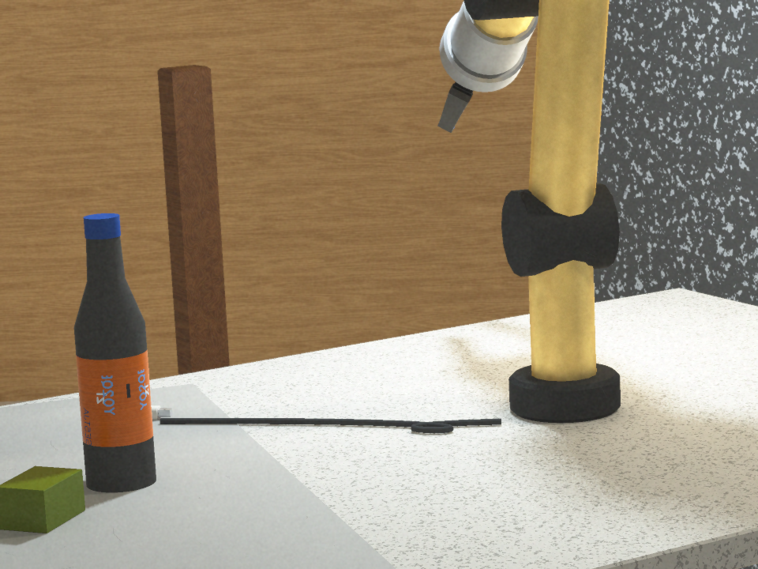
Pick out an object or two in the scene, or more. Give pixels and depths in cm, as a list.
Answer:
- bottle [112,368]: 168.9 cm

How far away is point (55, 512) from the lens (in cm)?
161.9

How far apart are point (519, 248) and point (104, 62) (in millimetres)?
3565

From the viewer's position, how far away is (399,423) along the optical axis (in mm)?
1870

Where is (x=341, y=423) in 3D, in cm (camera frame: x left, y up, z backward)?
(3.5, -12.9, -188.6)

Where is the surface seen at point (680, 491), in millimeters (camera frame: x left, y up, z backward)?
(-243, -168, -1640)

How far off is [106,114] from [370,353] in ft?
10.67

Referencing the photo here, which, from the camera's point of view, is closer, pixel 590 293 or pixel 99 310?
pixel 99 310

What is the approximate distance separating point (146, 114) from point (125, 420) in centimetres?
366.4

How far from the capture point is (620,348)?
2144 mm

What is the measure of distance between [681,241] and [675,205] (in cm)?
5.3

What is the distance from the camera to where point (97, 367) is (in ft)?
5.54

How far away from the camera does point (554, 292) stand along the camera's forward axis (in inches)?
73.14

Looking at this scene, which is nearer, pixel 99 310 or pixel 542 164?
pixel 99 310

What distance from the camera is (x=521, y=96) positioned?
5237 mm

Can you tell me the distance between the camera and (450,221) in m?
5.31

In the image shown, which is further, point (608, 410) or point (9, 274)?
point (9, 274)

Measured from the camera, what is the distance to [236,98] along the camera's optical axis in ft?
17.32
